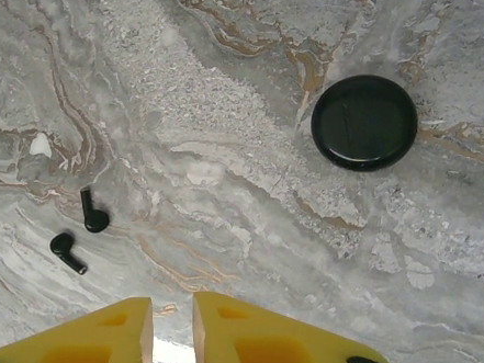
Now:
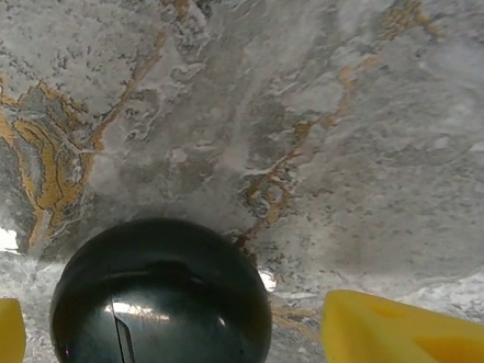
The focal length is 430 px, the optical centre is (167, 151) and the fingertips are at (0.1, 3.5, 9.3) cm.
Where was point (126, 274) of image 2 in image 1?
[347, 90]
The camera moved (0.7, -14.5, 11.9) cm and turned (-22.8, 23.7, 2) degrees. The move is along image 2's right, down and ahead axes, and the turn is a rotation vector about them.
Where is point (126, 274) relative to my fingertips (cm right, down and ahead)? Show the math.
In image 1: (347, 90)
Lens distortion: small
Without the rotation = (347, 90) rotated by (22.8, -23.7, -2) degrees = (163, -98)
Disparity in y = -98 - 274 = -372 px
Pixels from centre = -98 - 151 = -249 px
Depth = (focal length · move down - pixels from centre · move ahead) / disparity = (430 · (-14.5) - (-249) · 11.9) / (-372) = (-6235 - (-2963.1)) / (-372) = -3271.9 / (-372) = 8.8 cm
Right of the camera = (x - centre x) · depth / focal length = (126 - 167) · 8.8 / 430 = -0.8 cm
Down from the camera = (y - centre y) · depth / focal length = (274 - 151) · 8.8 / 430 = 2.5 cm
Offset = (right, down, depth) - fingertips = (-0.8, 2.5, 8.8) - (0.1, 3.5, 9.3) = (-0.9, -1.0, -0.5) cm
Between the fingers? maybe
